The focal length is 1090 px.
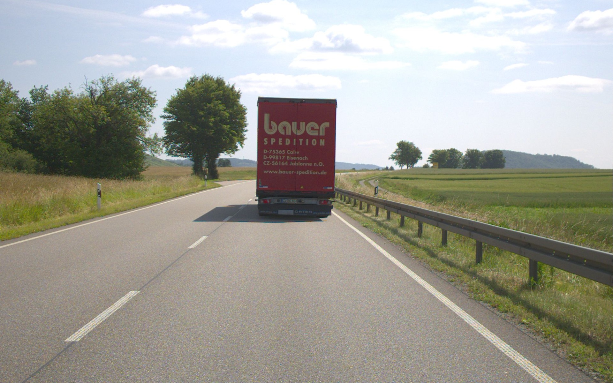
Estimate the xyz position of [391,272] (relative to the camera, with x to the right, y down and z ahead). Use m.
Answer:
(1.35, 1.31, 16.91)

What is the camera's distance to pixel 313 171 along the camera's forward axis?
1362 inches

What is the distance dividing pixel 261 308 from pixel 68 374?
4.22 m

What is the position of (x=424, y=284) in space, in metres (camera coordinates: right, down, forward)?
(1.67, 1.33, 15.22)

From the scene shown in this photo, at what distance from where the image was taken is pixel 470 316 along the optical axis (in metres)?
11.8

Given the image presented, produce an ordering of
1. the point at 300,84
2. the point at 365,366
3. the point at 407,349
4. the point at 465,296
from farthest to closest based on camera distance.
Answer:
the point at 300,84, the point at 465,296, the point at 407,349, the point at 365,366

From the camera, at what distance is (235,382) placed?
7975mm

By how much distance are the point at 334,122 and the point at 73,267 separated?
60.3 feet

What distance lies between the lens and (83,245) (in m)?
22.1

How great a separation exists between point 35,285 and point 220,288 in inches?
95.9

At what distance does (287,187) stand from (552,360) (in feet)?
84.5

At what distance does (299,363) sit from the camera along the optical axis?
871 centimetres

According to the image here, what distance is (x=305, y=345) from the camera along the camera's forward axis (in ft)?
31.4

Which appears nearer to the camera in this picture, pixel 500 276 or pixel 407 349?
pixel 407 349

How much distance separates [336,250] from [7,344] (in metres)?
12.3

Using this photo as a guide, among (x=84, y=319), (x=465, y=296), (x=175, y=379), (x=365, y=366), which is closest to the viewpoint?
(x=175, y=379)

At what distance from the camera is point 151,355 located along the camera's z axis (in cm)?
899

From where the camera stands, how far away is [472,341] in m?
10.0

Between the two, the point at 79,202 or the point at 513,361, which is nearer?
the point at 513,361

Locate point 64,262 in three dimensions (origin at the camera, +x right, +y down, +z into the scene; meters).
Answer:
(-3.95, 1.23, 17.98)

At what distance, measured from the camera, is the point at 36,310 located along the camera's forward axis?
471 inches

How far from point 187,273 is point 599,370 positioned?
8.79m
